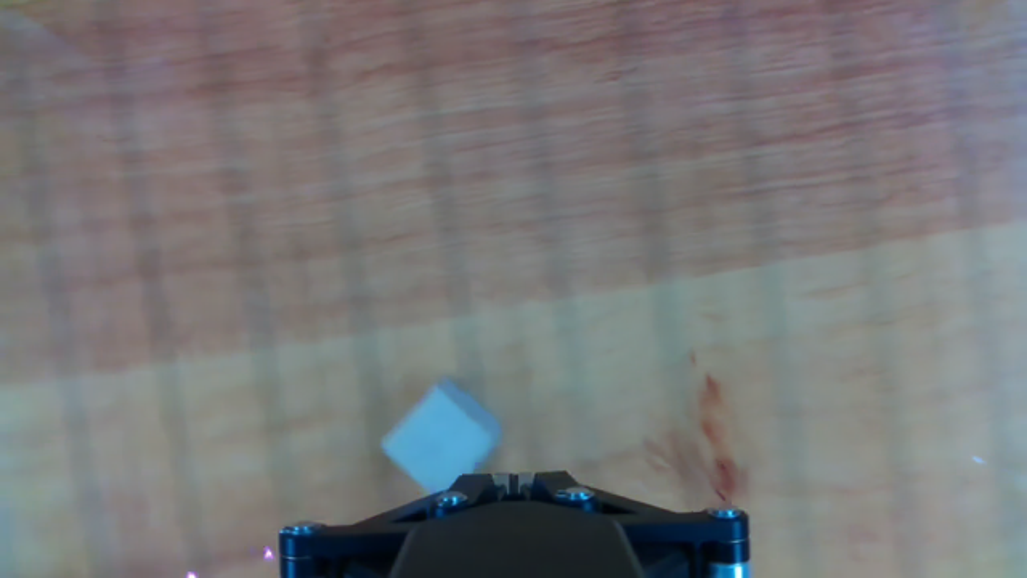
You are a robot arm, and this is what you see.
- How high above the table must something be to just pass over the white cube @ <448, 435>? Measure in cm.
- 2.3 centimetres
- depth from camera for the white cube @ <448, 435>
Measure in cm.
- 26.6 centimetres
